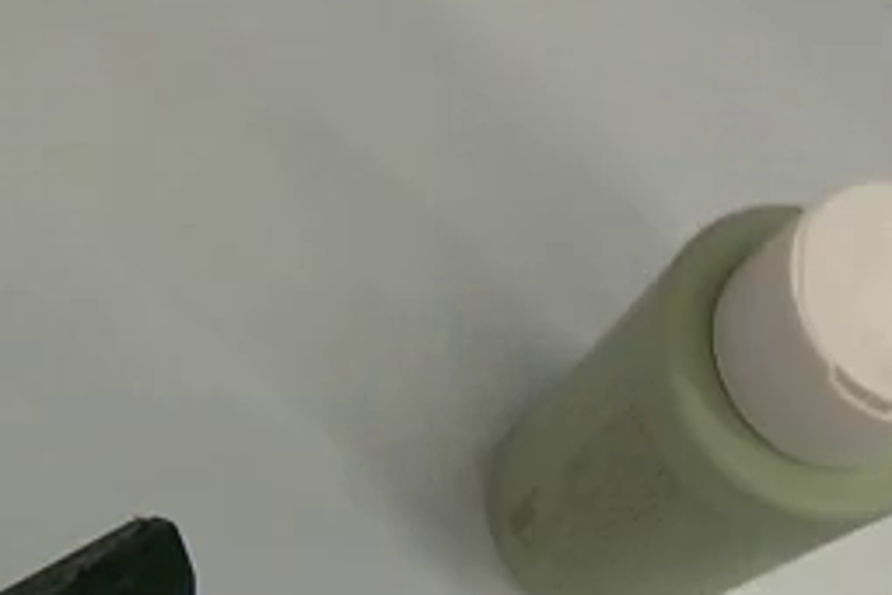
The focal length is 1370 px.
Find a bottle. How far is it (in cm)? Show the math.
Pixel: (767, 404)
Endpoints: (638, 302), (871, 524)
Size in the image = √((871 − 638)² + (524 − 302)²) = 322 px
True size ≈ 6.4 cm
Depth = focal length × true size / size in the image = 1370 × 6.4 / 322 = 27.2 cm
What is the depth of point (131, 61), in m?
0.372
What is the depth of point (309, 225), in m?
0.376
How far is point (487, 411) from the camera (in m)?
0.376
